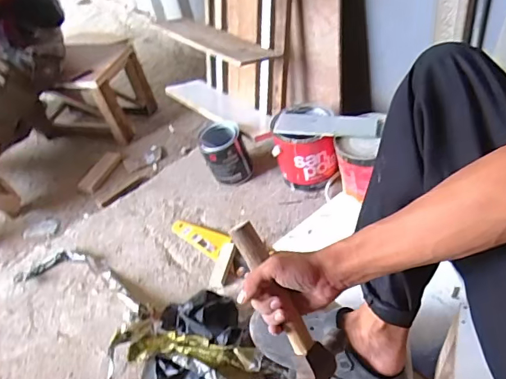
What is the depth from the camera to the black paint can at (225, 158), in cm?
116.6
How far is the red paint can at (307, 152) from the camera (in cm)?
111.3
